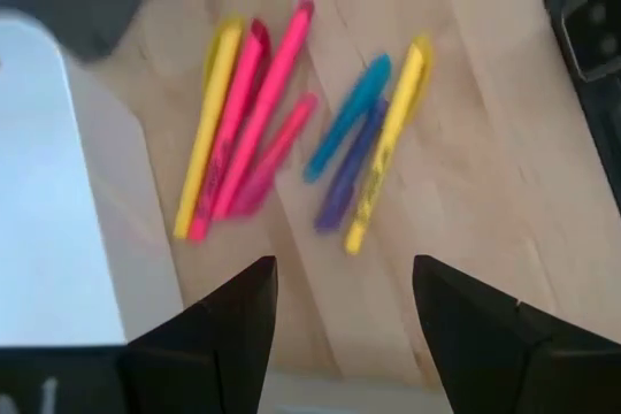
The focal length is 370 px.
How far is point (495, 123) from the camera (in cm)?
22.9
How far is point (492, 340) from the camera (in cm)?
6.8
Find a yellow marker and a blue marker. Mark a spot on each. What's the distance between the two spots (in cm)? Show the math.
Yellow marker: pixel (420, 59), depth: about 21.9 cm
Blue marker: pixel (372, 82), depth: about 22.0 cm
Offset in the image plane: about 3.1 cm
Depth offset = 22.0 - 21.9 = 0.1 cm
Straight-line distance = sqrt(offset in the image plane^2 + depth offset^2) = sqrt(3.1^2 + 0.1^2) = 3.1 cm
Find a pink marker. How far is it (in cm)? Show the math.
Location: (257, 50)
Edges: (190, 237), (265, 26)
Size in pixels = sqrt((265 - 190)^2 + (237 - 26)^2) = 224 px
Real size: about 13.2 cm
Distance = focal length * real size / size in pixels = 370 * 13.2 / 224 = 21.8 cm
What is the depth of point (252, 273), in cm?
9.2
